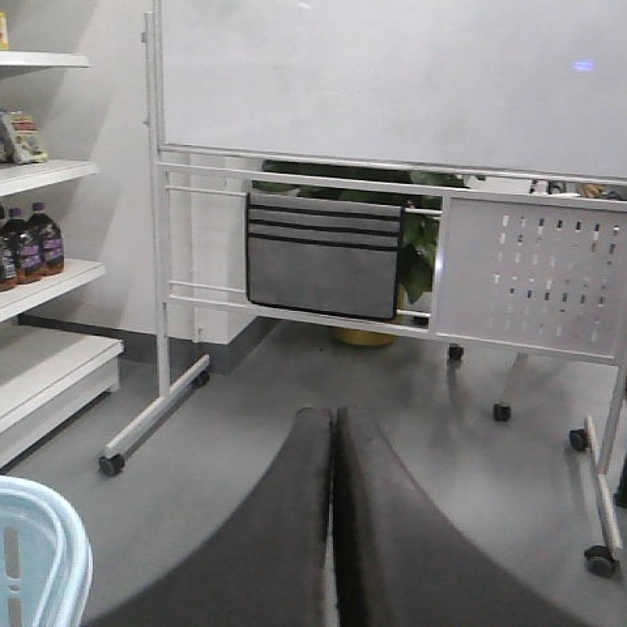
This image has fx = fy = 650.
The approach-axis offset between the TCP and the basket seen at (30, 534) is 165mm.
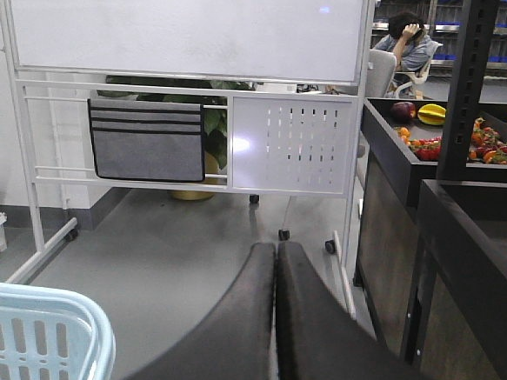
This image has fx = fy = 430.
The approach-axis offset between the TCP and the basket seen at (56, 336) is 159mm.
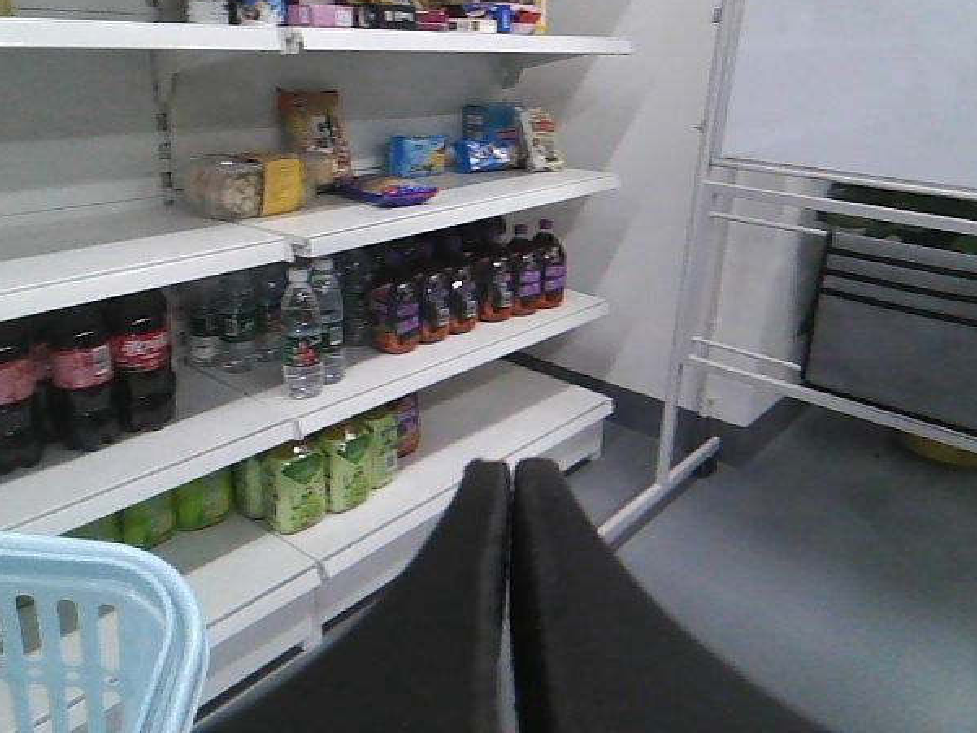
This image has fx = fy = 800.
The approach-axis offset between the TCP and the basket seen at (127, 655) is 171mm.
